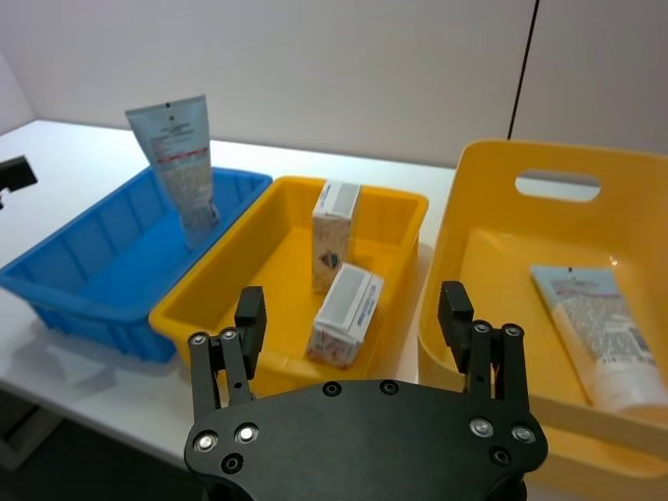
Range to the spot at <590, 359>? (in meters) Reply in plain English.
It's roughly 0.312 m from the lens.

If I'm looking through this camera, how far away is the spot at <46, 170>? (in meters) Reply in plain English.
Roughly 0.651 m.

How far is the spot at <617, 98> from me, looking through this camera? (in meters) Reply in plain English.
Roughly 0.454 m.

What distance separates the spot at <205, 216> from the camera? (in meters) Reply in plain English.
Close to 0.431 m.

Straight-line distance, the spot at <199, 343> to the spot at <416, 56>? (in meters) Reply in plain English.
Around 0.470 m.

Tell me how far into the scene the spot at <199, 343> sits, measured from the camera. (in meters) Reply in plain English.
The depth is 0.151 m.

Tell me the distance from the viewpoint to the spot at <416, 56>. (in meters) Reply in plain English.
0.504 m, roughly.

